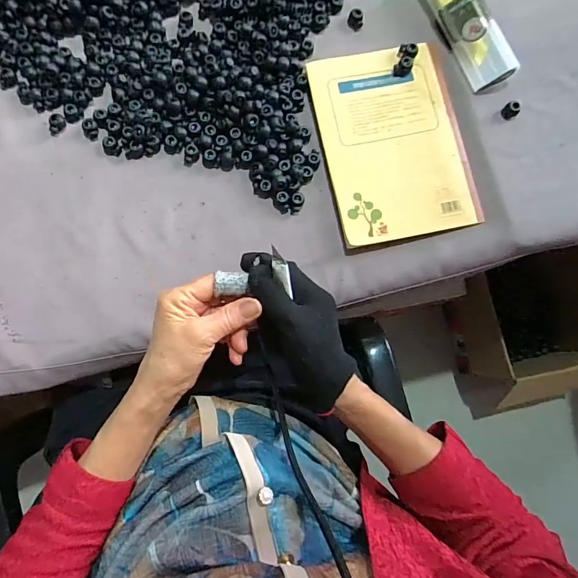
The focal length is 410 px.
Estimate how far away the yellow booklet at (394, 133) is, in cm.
42.4
